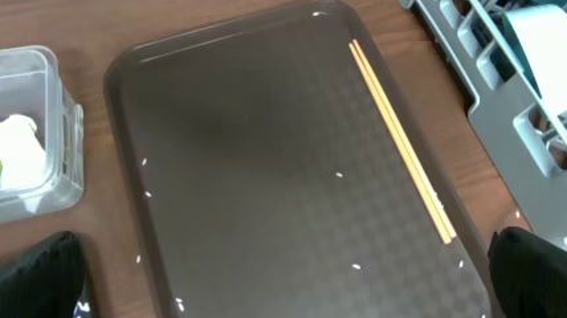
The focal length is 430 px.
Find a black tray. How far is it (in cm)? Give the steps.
Location: (294, 249)
Edges: (140, 233), (433, 160)
Size in the image = sqrt((433 - 140)**2 + (233 - 160)**2) = 302 px
Actual size ~ 30.1 cm
Distance from the camera = focal length * actual size / size in the image = 430 * 30.1 / 302 = 42.9 cm
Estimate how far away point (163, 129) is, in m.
0.45
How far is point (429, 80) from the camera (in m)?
0.50
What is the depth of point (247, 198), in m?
0.42
